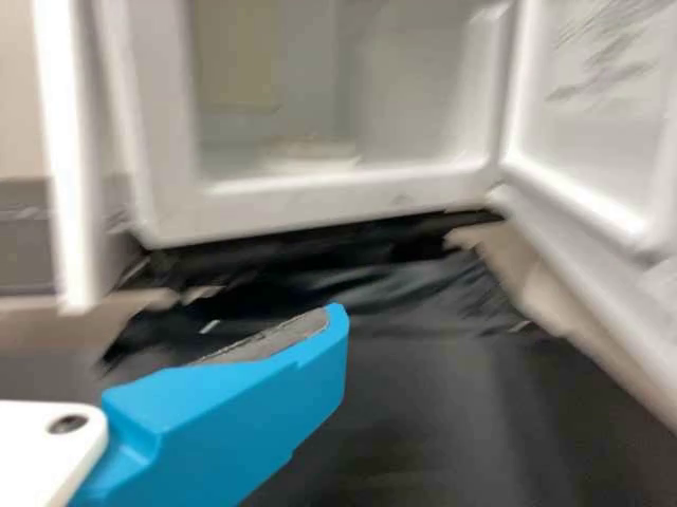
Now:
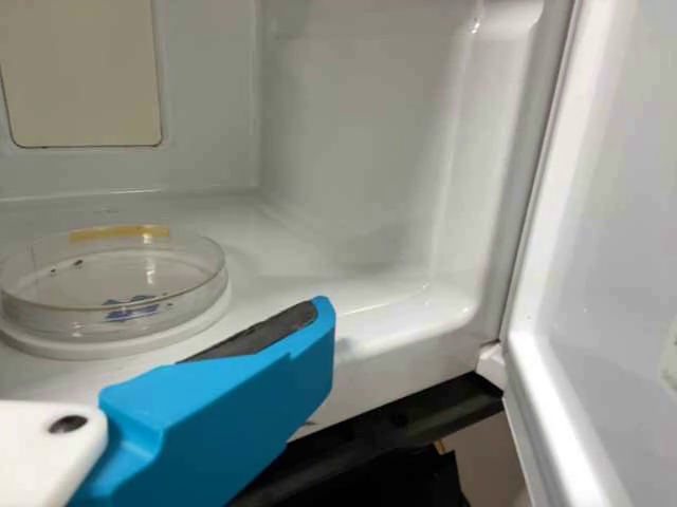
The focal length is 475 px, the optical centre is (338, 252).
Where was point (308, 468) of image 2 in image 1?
[395, 227]
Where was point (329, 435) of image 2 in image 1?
[404, 218]
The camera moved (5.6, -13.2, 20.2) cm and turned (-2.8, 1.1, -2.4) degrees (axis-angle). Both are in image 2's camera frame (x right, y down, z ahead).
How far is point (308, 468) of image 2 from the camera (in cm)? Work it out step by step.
Same point in image 1: (395, 227)
Lens distortion: small
Corrected for the turn = (395, 227) rotated by (2.8, -1.1, 2.4) degrees = (387, 206)
Disparity in y = 206 - 468 = -262 px
Pixels from centre = 206 - 252 = -46 px
Depth = (focal length * move down - pixels from centre * move ahead) / disparity = (475 * (-13.2) - (-46) * 20.2) / (-262) = (-6270 - (-929.2)) / (-262) = -5340.8 / (-262) = 20.4 cm
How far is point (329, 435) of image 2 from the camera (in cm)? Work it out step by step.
Same point in image 1: (404, 218)
Lens distortion: small
Corrected for the turn = (404, 218) rotated by (2.8, -1.1, 2.4) degrees = (397, 197)
Disparity in y = 197 - 435 = -238 px
Pixels from centre = 197 - 252 = -55 px
Depth = (focal length * move down - pixels from centre * move ahead) / disparity = (475 * (-13.2) - (-55) * 20.2) / (-238) = (-6270 - (-1111)) / (-238) = -5159 / (-238) = 21.7 cm
